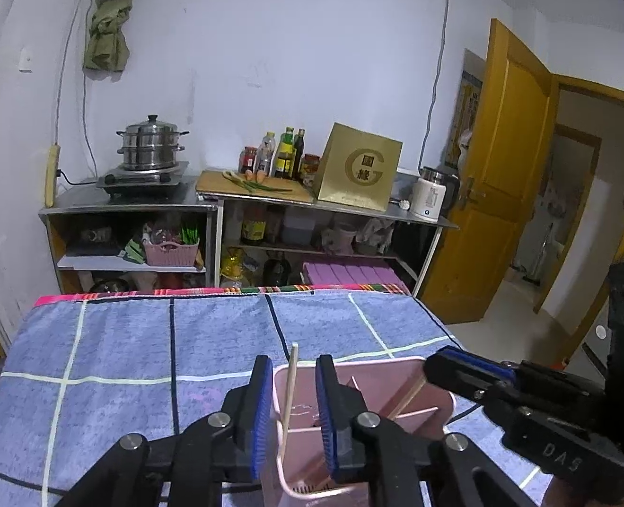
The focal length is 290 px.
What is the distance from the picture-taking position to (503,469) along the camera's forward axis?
24.6cm

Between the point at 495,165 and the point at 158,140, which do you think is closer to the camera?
the point at 158,140

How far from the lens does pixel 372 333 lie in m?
0.48

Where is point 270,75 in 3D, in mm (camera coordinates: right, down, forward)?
(-189, -888, 1232)

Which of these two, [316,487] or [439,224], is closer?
[316,487]

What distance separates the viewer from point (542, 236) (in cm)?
301.2

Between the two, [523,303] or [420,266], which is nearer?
[420,266]

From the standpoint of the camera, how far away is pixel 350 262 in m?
1.60

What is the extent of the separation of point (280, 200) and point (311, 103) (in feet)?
2.16

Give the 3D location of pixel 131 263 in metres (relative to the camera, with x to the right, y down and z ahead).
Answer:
(-0.723, 0.021, 1.012)

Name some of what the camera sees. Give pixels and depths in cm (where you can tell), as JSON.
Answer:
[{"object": "steamer pot", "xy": [151, 146], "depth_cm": 94.8}, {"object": "yellow door", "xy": [503, 157], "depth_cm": 131.3}, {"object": "wooden chopstick", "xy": [288, 397]}, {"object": "gold box", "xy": [358, 168], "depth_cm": 108.7}, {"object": "pink utensil holder", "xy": [436, 403], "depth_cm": 21.2}, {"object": "blue checked cloth", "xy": [120, 336], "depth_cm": 33.9}]

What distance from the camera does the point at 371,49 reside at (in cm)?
126.6

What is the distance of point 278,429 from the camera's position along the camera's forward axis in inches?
6.21

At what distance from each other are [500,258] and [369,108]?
129.0cm

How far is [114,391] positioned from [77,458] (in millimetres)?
104

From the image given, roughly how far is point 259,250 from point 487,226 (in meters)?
1.33

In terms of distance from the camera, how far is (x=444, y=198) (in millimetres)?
1262

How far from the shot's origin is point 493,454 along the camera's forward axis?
0.887 feet
